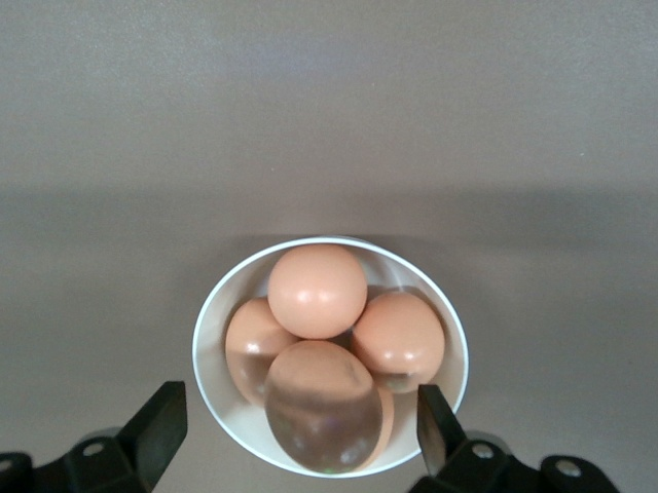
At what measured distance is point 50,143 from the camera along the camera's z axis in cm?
19.5

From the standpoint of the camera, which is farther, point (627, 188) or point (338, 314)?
point (627, 188)

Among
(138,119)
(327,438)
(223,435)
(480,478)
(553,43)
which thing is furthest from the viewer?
(223,435)

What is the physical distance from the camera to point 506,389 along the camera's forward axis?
0.724ft

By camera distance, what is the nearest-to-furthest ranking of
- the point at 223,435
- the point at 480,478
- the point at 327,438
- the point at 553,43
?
the point at 480,478 < the point at 327,438 < the point at 553,43 < the point at 223,435

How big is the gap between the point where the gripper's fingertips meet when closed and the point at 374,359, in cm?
3.2

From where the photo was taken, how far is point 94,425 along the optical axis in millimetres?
246

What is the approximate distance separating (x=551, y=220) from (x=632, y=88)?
0.212ft

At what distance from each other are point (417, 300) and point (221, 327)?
0.303 feet

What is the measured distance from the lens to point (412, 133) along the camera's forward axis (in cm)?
18.4

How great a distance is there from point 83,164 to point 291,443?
0.545ft

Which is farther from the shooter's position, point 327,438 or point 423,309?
point 423,309

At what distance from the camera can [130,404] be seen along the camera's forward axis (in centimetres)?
24.0

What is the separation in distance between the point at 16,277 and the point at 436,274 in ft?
0.751

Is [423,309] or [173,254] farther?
[173,254]

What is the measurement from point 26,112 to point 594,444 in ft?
1.154

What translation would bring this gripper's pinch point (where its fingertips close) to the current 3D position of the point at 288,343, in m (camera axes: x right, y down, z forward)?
(-0.009, -0.017, 0.014)

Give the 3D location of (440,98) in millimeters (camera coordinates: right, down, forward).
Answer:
(49, -68, 178)

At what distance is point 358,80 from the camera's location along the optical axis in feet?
0.585

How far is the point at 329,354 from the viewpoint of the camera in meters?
0.157

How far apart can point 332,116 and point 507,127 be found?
8.0 centimetres

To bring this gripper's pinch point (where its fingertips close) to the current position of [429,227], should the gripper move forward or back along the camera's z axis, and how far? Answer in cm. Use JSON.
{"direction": "forward", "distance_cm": 3.2}

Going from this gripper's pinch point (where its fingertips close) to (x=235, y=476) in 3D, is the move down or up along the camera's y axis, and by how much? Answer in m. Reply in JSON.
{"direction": "down", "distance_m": 0.086}

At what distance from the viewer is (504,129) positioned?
181 millimetres

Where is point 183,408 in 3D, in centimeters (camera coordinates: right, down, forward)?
(-5.6, 6.1, 15.0)

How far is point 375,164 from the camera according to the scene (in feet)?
0.620

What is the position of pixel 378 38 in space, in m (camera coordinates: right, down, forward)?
(0.021, -0.092, 0.173)
